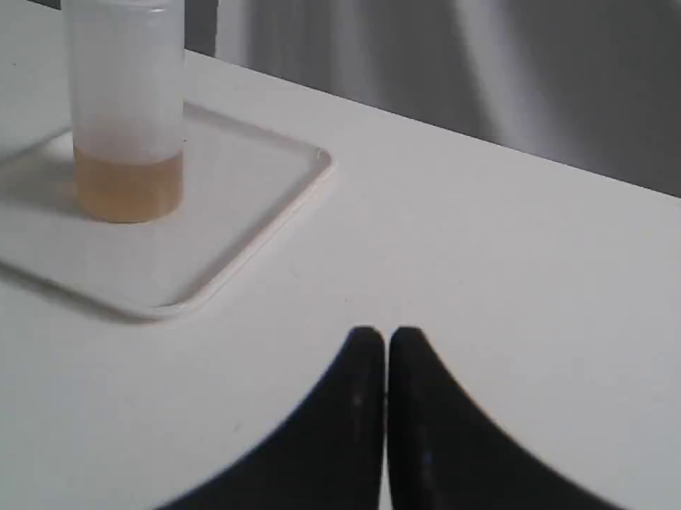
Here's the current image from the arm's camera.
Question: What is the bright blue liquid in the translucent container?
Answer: The liquid in the container is amber-brown, not bright blue, and what it is can't be told from the photo.

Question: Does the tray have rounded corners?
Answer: Yes, the tray has rounded corners.

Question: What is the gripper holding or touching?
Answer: Nothing

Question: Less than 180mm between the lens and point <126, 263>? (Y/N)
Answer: N

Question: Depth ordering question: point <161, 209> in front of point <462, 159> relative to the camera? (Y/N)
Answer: Y

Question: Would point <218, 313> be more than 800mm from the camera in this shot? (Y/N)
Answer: N

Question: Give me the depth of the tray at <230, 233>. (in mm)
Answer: 456mm

